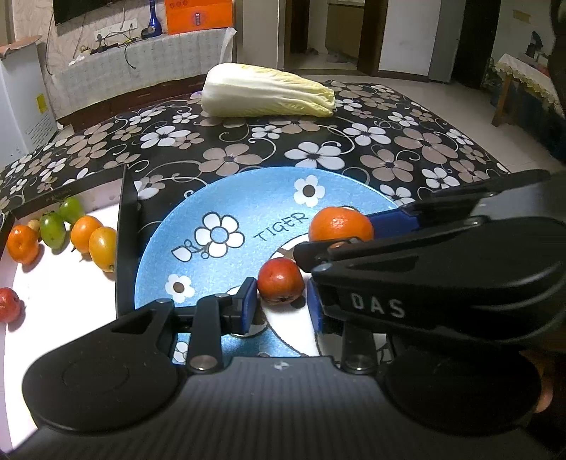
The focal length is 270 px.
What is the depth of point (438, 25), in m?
1.927
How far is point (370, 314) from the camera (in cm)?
7.5
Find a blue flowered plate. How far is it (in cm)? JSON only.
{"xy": [250, 218], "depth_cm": 22.1}
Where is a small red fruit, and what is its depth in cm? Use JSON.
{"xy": [279, 278], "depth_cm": 14.3}
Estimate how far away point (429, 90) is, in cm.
221.9
